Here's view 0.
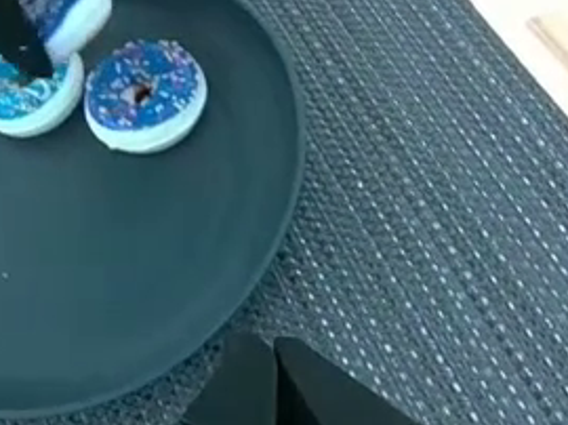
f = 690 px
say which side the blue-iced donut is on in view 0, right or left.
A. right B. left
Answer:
B
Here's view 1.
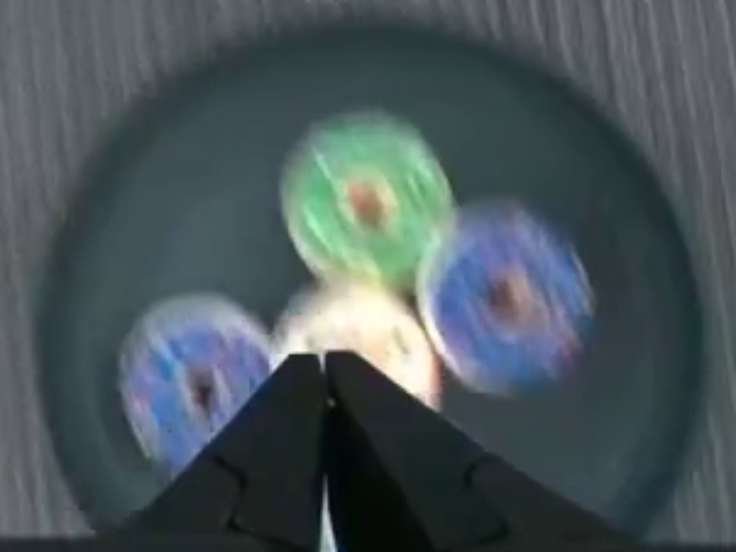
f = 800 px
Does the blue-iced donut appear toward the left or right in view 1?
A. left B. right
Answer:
B
